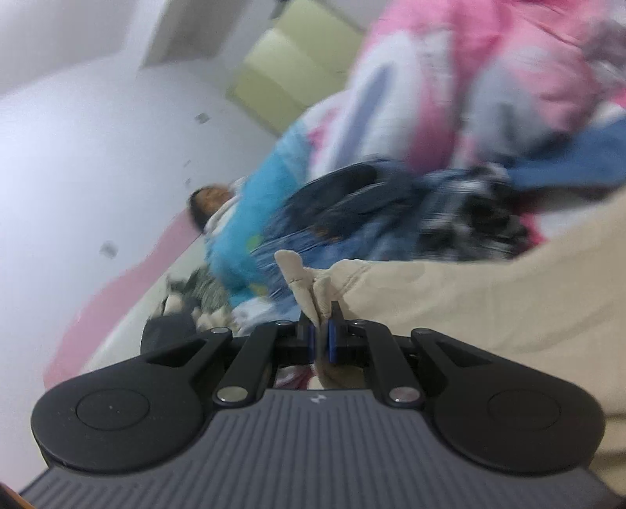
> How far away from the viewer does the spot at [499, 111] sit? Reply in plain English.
Roughly 31 cm.
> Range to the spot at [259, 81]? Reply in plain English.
202 cm from the camera.
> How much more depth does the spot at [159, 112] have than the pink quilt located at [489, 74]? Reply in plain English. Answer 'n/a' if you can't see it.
Roughly 138 cm farther from the camera.
